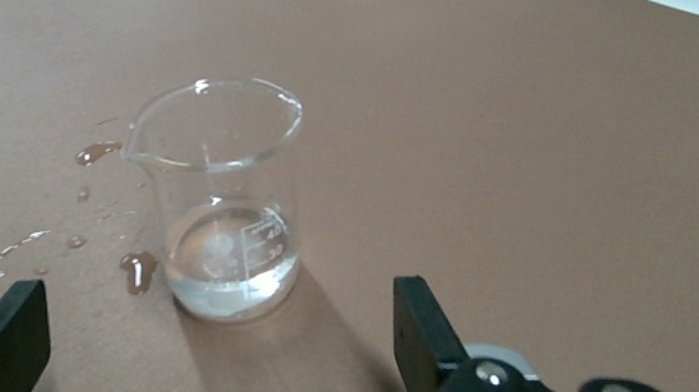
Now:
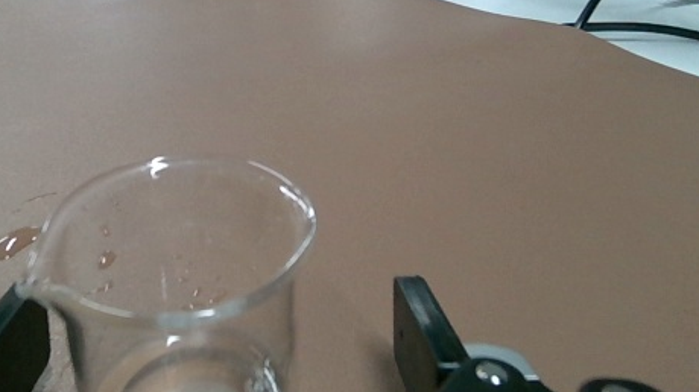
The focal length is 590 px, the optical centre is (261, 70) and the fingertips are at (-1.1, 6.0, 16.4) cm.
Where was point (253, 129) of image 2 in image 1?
[272, 64]
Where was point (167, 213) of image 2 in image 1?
[207, 120]
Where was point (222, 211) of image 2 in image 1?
[243, 116]
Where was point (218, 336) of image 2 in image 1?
[244, 201]
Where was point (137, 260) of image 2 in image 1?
[190, 148]
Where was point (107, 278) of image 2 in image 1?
[172, 154]
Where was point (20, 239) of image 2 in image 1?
[94, 153]
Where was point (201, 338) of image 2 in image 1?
[233, 202]
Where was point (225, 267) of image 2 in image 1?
[246, 149]
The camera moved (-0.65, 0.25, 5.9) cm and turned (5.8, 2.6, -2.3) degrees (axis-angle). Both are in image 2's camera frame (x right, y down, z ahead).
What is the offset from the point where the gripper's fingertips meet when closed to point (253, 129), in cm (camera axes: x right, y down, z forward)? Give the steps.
Match in image 1: (272, 64)
Lens distortion: small, but there's too little parallax to triangulate reliably
Estimated depth ≈ 27.7 cm
Right of the camera = (x - centre x) * depth / focal length = (253 - 261) * 27.7 / 590 = -0.4 cm
Down from the camera = (y - centre y) * depth / focal length = (129 - 70) * 27.7 / 590 = 2.8 cm
From the fingertips = (right, down, depth) - fingertips = (-0.4, 2.8, 27.7) - (-1.1, 6.0, 16.4) = (0.7, -3.2, 11.3) cm
Between the fingers? no
